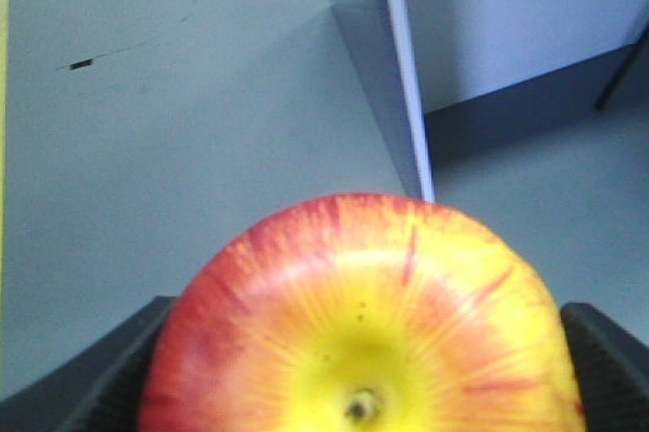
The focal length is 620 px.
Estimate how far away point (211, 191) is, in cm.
146.6
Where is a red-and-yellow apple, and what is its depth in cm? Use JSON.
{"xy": [366, 373], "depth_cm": 10.2}
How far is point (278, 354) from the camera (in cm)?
9.9
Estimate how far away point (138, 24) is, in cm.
181.1
